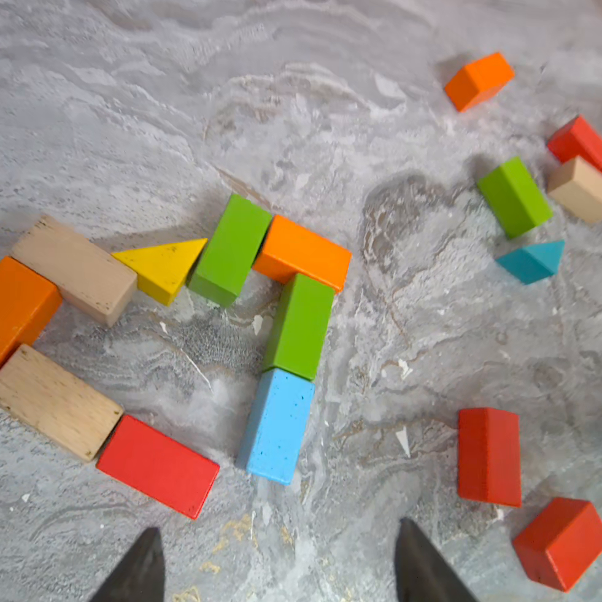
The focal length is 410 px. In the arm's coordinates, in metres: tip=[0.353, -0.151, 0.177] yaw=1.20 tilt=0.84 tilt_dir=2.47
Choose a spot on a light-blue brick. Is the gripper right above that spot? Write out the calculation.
Light-blue brick: pixel (277, 425)
Going straight down, the gripper lands at: (199, 490)
Gap right in the picture: about 0.042 m
Gap up in the picture: about 0.032 m
Picture right, in the arm's axes = (cos(yaw), sin(yaw)) = (cos(1.20), sin(1.20)) = (0.362, 0.932)
Picture up, in the arm's axes = (-sin(yaw), cos(yaw)) = (-0.932, 0.362)
Move = gap right * picture right + gap up * picture up = 0.042 * (0.362, 0.932) + 0.032 * (-0.932, 0.362) = (-0.015, 0.051) m
Target = tip + move = (0.353, -0.151) + (-0.015, 0.051) = (0.338, -0.100) m
Distance to move = sqrt((-0.015)^2 + 0.051^2) = 0.053 m
Lined up (within 0.02 m)? 0.053 >= 0.02, so no
